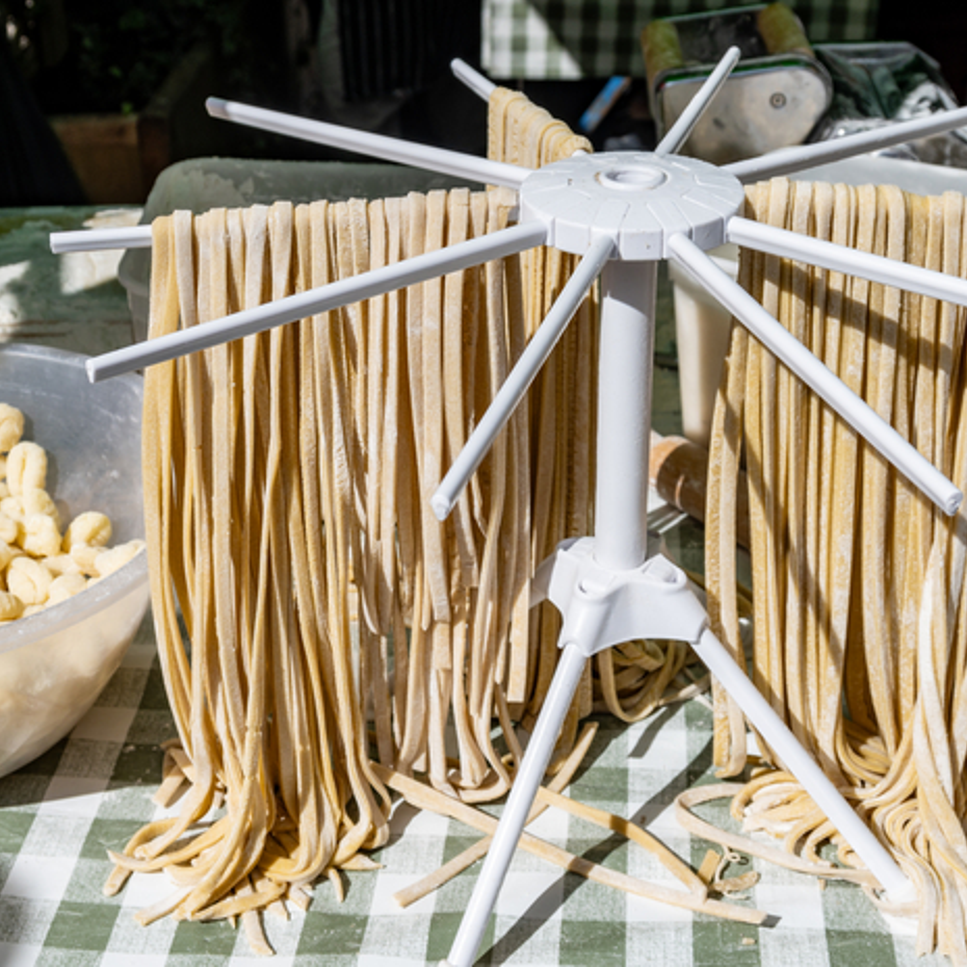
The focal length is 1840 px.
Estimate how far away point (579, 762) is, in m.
0.758
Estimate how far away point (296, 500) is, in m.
0.689
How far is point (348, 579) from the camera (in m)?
0.708
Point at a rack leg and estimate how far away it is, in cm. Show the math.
Position in the image: (803, 768)
Edges: (699, 637), (909, 899)
Span in pixels = sqrt((909 - 699)^2 + (899 - 637)^2) = 336 px
Real span ≈ 12.2 cm
Depth = focal length * real span / span in pixels = 1840 * 12.2 / 336 = 66.8 cm
